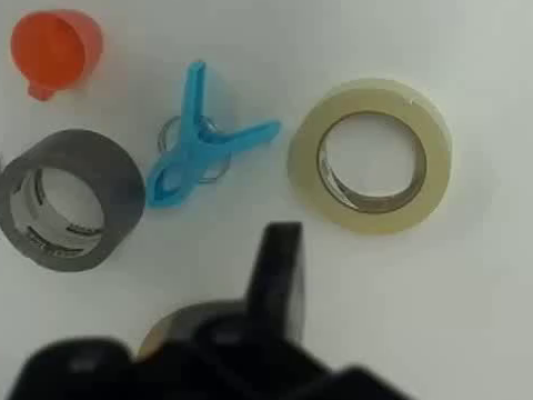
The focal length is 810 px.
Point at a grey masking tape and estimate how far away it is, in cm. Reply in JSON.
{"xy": [70, 246], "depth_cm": 64.8}
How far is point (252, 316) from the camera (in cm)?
12.2
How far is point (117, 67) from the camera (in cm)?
62.1
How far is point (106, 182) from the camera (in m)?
0.611
